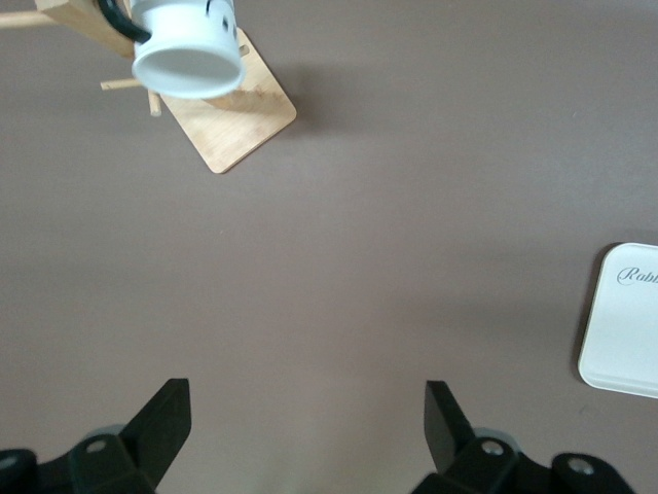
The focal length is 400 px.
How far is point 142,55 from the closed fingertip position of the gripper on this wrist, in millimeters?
305

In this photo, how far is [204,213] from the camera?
2.102ft

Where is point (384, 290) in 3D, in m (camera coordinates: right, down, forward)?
(0.081, 0.061, 0.623)

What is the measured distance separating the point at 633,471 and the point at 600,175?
1.510 ft

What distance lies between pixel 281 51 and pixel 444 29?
0.239m

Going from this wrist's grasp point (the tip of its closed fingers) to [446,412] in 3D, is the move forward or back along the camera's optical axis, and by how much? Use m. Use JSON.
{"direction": "back", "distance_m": 0.039}

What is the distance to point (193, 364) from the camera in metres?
0.679

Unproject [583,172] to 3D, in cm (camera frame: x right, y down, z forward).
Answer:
(36.0, -11.3, 56.6)

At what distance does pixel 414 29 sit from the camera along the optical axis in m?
0.567

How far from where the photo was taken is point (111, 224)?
2.171 feet

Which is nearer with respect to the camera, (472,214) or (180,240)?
(472,214)

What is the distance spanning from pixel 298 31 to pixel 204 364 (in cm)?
55.3

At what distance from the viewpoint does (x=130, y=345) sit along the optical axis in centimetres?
68.8

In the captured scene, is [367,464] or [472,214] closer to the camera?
[472,214]

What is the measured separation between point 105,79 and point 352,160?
1.366ft

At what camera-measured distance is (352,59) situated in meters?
0.583

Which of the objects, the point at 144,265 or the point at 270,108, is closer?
the point at 270,108

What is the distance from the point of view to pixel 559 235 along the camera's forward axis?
58.1 cm

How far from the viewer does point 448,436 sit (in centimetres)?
11.8

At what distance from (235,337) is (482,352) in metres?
0.397

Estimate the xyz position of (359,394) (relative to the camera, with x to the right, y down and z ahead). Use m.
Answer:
(0.044, 0.235, 0.651)

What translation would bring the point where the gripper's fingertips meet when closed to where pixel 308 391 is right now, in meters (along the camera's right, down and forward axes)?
(-0.029, 0.171, 0.497)

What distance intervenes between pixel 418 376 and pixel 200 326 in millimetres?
368

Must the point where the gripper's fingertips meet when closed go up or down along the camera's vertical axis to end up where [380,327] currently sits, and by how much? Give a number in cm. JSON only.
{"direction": "down", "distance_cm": 5.9}

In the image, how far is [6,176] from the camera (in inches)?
26.46
